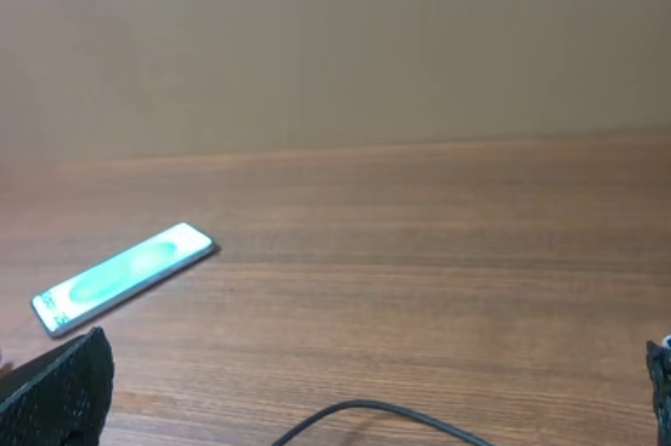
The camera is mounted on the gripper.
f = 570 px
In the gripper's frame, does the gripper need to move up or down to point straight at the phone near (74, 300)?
down
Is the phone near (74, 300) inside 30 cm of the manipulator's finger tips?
no
